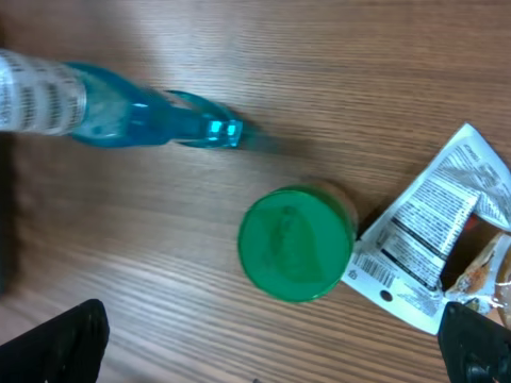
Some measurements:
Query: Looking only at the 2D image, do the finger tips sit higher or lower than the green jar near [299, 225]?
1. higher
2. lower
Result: 2
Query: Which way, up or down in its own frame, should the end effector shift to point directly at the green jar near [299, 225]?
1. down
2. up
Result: 1
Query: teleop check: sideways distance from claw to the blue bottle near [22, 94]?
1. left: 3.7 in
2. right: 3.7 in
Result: 1
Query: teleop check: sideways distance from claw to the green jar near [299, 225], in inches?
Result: Right: 0.6 in.
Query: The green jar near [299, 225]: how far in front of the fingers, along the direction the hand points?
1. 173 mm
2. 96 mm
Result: 2
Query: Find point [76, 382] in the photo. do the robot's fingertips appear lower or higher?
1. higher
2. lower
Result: 1
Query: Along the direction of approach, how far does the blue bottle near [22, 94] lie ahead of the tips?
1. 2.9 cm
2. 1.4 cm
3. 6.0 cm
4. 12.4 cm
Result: 3
